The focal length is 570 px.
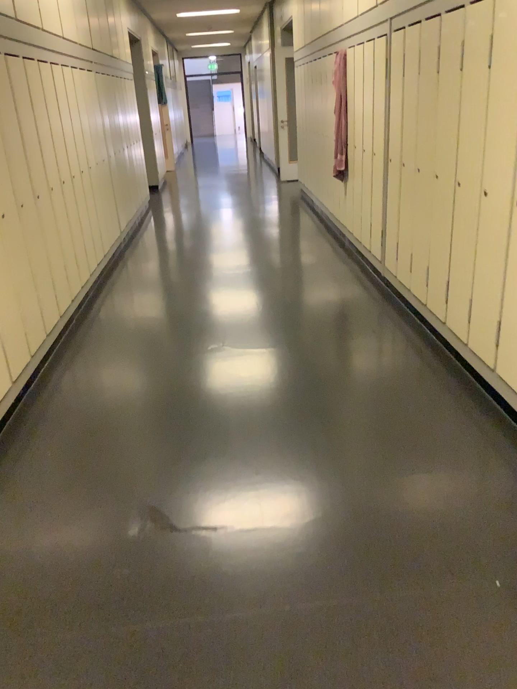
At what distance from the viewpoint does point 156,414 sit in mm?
2887

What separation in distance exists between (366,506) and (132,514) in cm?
89

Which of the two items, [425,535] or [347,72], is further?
[347,72]

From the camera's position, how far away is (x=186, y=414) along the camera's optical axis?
113 inches

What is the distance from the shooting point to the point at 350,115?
497 cm

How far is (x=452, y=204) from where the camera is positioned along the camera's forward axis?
9.67 ft

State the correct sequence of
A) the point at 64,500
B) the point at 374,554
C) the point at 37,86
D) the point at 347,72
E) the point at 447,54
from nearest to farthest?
1. the point at 374,554
2. the point at 64,500
3. the point at 447,54
4. the point at 37,86
5. the point at 347,72

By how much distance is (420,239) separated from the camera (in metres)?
3.53

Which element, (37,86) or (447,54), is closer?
(447,54)

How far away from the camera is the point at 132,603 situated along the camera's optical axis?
1805mm

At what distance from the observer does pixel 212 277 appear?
16.2 feet

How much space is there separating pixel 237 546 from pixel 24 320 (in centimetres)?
184

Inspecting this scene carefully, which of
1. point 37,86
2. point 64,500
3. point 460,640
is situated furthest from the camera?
point 37,86

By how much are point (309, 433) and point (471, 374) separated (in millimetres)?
1003

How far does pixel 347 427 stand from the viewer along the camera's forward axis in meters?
2.66

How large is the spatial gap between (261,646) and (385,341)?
218 cm

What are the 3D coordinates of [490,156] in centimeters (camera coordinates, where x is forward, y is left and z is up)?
(250, -102, 79)

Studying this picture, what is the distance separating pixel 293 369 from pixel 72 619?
1810 millimetres

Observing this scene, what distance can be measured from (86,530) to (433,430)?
1537 millimetres

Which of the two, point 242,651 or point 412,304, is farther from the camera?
point 412,304

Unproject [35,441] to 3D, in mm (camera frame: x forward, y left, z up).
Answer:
(2732, 1060, -498)

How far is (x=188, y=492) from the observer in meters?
2.30

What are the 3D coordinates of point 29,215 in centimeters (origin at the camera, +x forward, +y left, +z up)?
(330, 131, 70)
